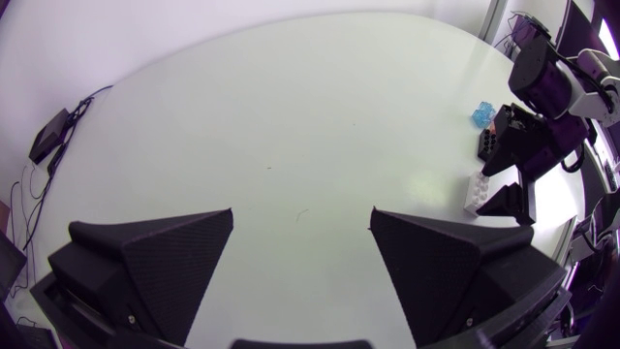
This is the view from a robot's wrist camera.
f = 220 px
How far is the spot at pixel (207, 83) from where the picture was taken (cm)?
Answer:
41.4
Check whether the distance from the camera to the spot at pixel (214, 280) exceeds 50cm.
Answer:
no
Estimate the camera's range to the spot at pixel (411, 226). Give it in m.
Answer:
0.071
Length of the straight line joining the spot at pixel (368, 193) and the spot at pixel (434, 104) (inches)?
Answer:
9.6
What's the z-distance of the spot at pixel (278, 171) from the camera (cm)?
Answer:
29.3
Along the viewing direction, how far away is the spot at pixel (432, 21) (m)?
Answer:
0.625
